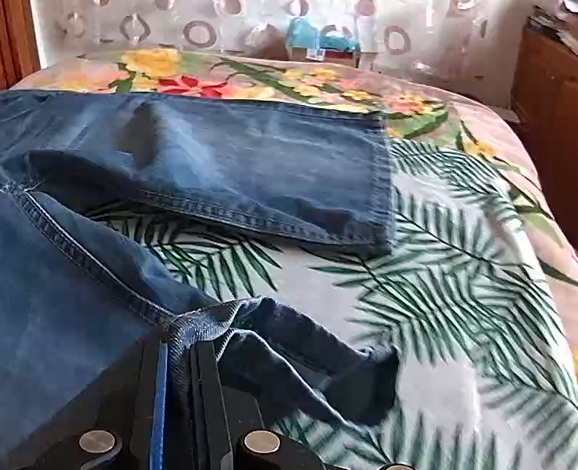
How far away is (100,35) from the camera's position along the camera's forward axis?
185.1 cm

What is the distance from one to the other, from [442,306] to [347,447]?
0.11m

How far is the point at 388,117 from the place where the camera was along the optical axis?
1.11m

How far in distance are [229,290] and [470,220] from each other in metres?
0.19

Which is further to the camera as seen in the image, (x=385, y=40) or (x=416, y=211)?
(x=385, y=40)

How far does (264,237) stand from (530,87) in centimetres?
190.4

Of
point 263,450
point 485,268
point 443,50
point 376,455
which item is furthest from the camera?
point 443,50

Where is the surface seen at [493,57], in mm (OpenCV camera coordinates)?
(963, -777, 1803)

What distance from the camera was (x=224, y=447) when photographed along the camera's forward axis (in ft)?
0.24

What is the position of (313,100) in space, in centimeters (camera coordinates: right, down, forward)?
(7.1, -34.0, 113.2)

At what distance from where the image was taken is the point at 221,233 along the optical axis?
0.954 ft

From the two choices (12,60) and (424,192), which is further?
(12,60)

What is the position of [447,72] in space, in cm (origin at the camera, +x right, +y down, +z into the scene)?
(73.9, -70.4, 185.9)

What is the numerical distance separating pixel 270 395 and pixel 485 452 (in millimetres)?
112

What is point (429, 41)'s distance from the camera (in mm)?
1788

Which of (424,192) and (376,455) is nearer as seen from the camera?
(376,455)

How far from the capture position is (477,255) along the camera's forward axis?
299 mm

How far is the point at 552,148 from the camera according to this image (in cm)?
155.8

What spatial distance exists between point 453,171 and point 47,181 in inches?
13.01

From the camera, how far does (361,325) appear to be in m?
0.24

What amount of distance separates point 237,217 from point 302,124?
0.16m

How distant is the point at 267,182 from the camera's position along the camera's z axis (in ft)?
1.07

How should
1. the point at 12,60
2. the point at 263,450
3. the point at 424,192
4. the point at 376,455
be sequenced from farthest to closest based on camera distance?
the point at 12,60 > the point at 424,192 > the point at 376,455 > the point at 263,450
